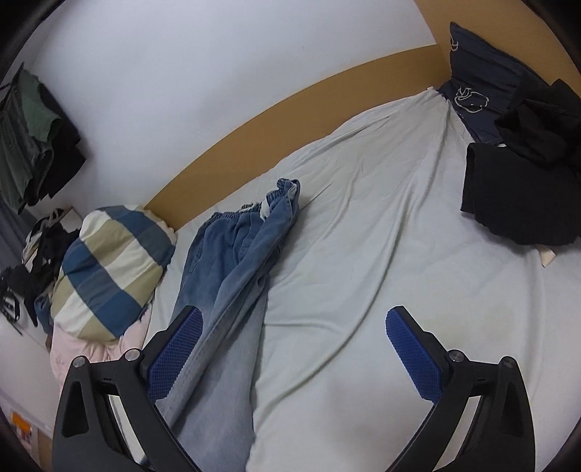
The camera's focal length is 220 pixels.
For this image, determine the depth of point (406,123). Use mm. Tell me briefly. Relative to the camera, point (406,123) sits at a depth of 552 millimeters.
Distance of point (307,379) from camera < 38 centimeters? yes
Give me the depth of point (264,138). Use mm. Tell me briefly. Point (264,138) is at a depth of 776 millimeters.
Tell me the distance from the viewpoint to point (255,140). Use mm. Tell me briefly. Relative to the camera, point (255,140) sits at a depth of 779 millimeters.
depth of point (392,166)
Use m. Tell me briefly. In camera coordinates, point (392,166) has a depth of 0.463 meters.
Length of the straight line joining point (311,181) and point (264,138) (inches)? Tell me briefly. Going straight from point (311,181) to point (264,138) covers 12.3 inches.
